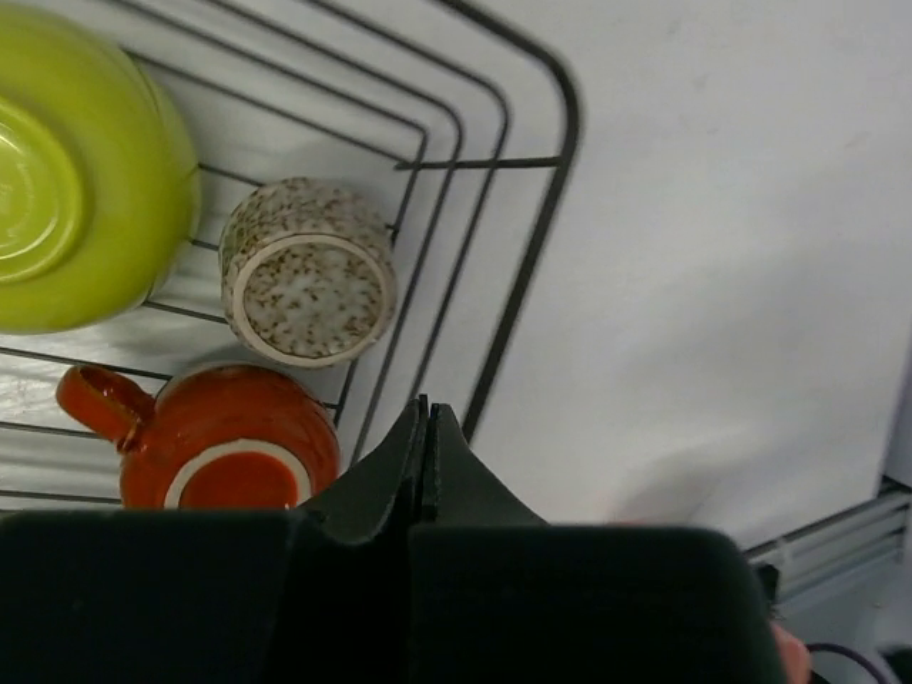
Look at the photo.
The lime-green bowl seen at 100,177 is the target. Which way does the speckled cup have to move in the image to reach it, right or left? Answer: left
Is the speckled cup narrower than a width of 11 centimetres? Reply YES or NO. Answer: YES
